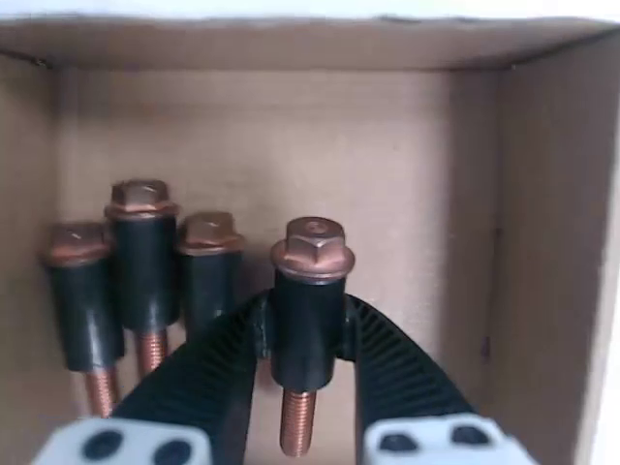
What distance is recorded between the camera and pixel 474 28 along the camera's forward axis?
0.094 m

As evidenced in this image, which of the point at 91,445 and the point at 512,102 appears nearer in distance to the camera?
the point at 91,445

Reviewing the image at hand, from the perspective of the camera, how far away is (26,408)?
0.411 ft

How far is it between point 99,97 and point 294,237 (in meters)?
0.077

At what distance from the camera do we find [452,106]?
13.9 centimetres

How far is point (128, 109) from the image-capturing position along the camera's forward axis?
0.444 ft

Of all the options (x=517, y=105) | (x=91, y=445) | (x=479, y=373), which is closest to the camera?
(x=91, y=445)

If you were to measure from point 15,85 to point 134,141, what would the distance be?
1.31 inches

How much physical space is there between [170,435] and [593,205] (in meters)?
0.099

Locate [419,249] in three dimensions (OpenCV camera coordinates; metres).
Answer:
(0.034, 0.006, 0.148)

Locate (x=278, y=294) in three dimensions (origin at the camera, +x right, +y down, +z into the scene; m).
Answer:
(-0.011, 0.017, 0.118)

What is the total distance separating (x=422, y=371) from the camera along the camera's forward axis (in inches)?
3.76

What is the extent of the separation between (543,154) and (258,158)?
8.2 cm

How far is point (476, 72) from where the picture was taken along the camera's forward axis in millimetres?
137

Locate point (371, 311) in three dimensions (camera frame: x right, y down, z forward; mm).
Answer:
(14, 22, 120)

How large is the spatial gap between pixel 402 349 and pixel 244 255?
6.4 cm

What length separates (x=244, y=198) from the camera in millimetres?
141

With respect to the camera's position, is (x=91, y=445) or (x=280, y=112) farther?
(x=280, y=112)

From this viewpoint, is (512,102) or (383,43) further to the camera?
(512,102)

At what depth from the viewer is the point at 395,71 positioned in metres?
0.135

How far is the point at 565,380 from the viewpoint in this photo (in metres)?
0.111

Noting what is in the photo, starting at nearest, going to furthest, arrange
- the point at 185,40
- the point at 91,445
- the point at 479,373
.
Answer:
the point at 91,445 → the point at 185,40 → the point at 479,373

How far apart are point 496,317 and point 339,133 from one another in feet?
0.259
